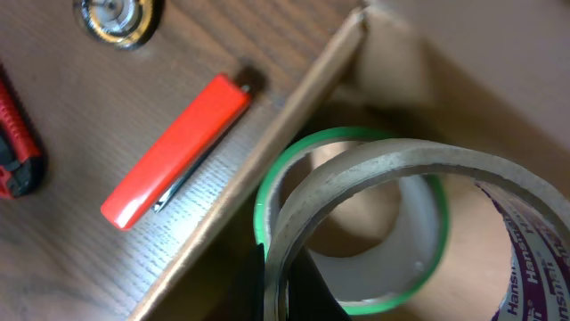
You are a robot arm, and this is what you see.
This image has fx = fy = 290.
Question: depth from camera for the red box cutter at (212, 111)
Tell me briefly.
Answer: Roughly 0.152 metres from the viewpoint.

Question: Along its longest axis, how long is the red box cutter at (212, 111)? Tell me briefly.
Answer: It's about 0.100 metres long.

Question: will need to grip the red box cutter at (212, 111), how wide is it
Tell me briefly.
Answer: It's about 0.021 metres across.

